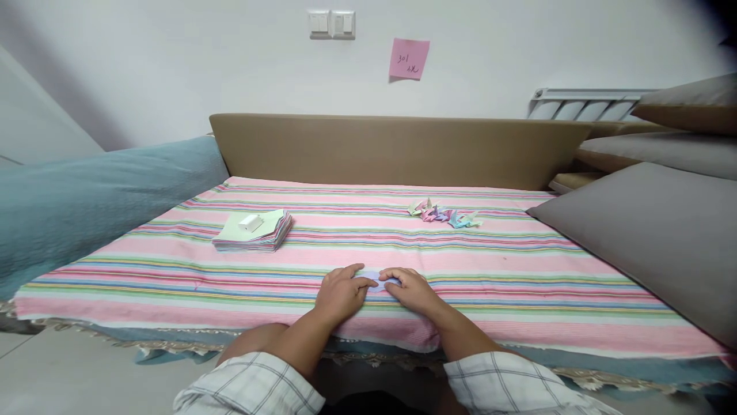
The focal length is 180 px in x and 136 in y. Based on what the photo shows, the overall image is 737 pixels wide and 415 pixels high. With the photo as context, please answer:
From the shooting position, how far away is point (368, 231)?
53.3cm

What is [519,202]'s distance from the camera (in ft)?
2.432

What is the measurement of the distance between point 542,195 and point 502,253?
0.616 m

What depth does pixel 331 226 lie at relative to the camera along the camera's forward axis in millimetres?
550

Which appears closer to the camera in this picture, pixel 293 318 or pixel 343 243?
pixel 293 318

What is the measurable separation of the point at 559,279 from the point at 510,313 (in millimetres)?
176

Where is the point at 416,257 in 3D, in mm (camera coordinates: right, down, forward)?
(131, 154, 441)

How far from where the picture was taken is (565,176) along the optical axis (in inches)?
28.64

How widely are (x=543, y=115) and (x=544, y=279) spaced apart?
37.38 inches

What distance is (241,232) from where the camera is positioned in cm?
43.7

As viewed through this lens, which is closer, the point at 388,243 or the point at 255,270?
the point at 255,270

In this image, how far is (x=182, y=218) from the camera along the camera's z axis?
0.570 meters

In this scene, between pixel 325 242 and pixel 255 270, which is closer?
pixel 255 270

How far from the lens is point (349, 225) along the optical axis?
1.826 feet

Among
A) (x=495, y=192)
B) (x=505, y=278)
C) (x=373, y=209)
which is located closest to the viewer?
(x=505, y=278)

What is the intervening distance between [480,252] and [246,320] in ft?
1.716

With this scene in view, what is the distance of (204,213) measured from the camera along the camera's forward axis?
59.9 centimetres

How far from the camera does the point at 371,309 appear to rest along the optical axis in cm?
33.0

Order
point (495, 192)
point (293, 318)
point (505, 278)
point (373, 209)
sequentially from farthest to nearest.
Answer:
point (495, 192)
point (373, 209)
point (505, 278)
point (293, 318)

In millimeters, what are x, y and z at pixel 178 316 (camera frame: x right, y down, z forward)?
(-335, 264, 339)

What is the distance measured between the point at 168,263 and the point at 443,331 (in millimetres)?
570

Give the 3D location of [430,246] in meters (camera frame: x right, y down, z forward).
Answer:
(0.180, 0.132, 0.481)

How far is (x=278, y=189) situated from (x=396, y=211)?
480 mm
